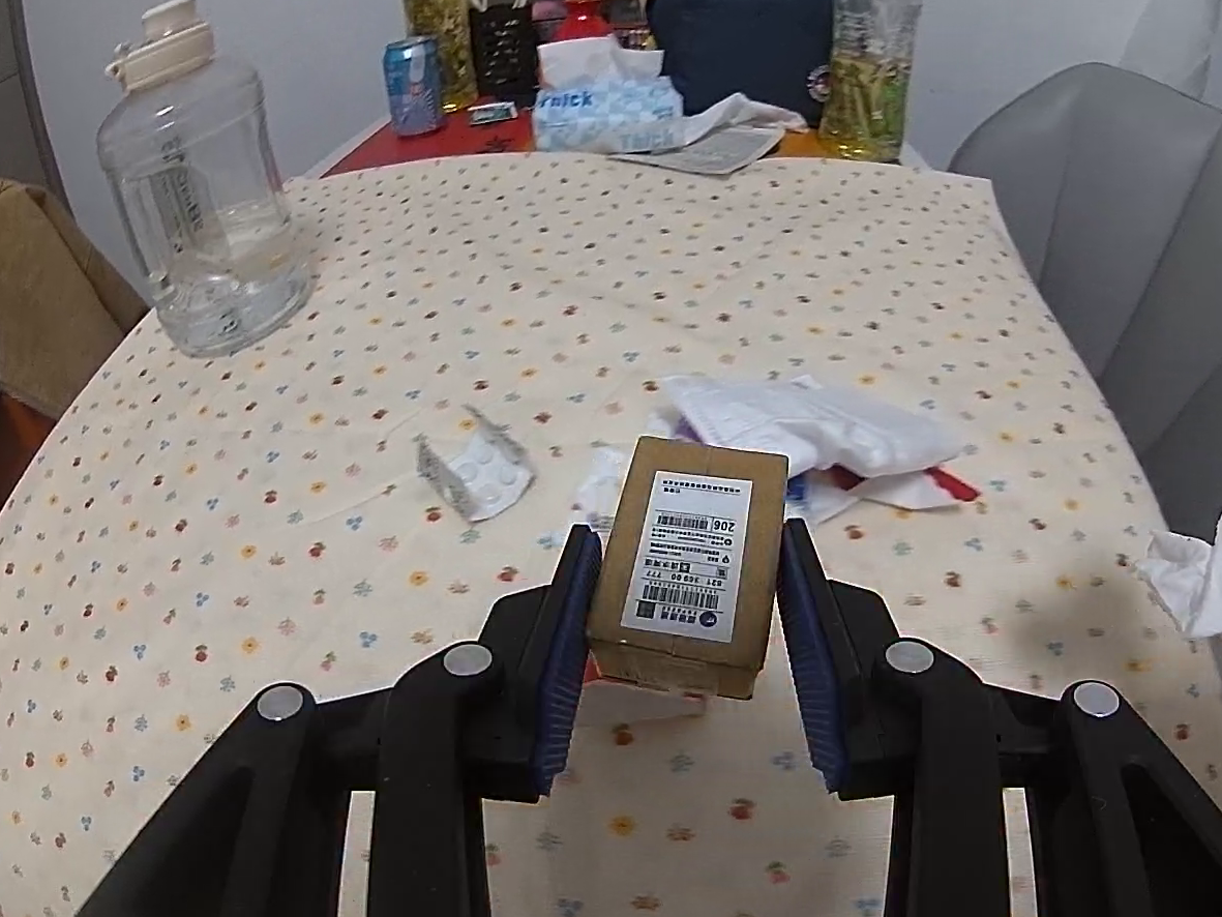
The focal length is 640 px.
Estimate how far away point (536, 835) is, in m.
0.158
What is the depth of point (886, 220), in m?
0.478
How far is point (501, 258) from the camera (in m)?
0.417
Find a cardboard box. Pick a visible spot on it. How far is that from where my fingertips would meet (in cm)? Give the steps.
Where the fingertips would meet: pixel (681, 546), depth ≈ 13.1 cm
Cardboard box: pixel (686, 588), depth ≈ 10.9 cm
Ahead = object depth − fingertip depth = 10.9 − 13.1 = -2.2 cm
Right of the fingertips ≈ 0.1 cm
Down from the fingertips ≈ 0.2 cm
Distance = √(ahead² + right² + down²) = √((-2.2)² + 0.1² + 0.2²) = 2.2 cm
